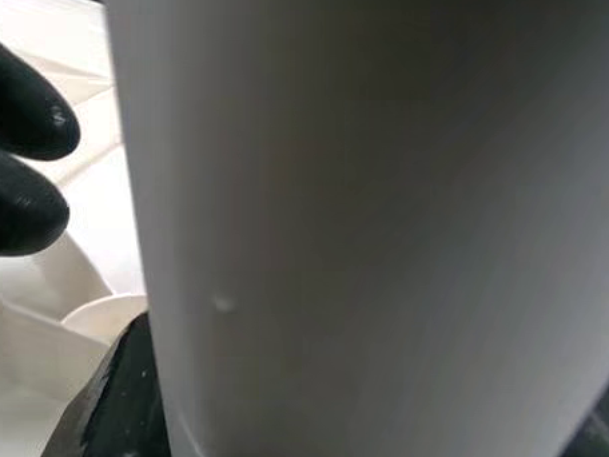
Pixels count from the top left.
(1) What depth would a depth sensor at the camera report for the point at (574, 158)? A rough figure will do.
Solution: 5cm
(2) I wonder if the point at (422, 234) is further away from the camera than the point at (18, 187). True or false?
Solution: false
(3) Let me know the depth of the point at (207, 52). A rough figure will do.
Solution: 5cm
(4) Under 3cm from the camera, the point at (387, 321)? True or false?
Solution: false
